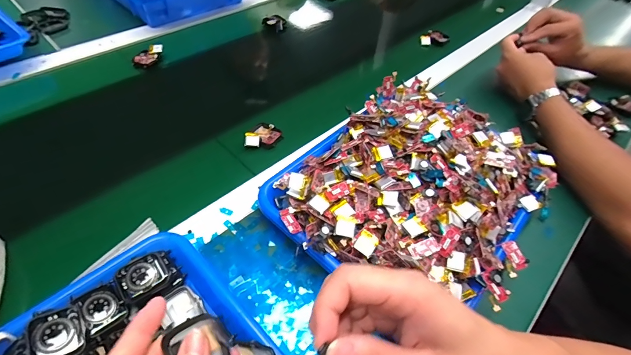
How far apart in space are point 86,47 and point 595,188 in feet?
2.632

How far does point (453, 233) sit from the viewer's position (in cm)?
33.0

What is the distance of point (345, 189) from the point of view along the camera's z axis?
364 mm

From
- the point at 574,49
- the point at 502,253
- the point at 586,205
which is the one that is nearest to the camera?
the point at 502,253

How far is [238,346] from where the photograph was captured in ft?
0.944

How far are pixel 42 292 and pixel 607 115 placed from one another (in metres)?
0.834

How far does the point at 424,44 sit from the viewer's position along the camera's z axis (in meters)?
0.704

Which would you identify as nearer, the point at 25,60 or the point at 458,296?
the point at 458,296

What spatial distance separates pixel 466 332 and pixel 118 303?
0.284m

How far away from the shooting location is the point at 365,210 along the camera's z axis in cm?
35.4

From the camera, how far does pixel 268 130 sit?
48.9 cm

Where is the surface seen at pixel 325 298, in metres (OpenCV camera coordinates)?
(0.006, 0.070, 0.196)

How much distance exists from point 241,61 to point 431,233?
3.509ft

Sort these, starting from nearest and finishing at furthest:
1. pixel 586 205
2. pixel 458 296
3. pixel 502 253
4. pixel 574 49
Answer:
pixel 458 296 → pixel 502 253 → pixel 586 205 → pixel 574 49

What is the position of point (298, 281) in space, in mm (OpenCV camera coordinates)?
(-18, 109, 357)

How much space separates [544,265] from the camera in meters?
0.418

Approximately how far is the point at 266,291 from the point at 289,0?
0.910m

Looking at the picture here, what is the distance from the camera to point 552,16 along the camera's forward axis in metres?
0.579

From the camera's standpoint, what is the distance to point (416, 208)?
1.153 feet

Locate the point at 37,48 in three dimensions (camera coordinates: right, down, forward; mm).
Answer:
(-461, -214, 562)

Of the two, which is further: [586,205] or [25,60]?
[25,60]

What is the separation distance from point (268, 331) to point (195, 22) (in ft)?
2.053
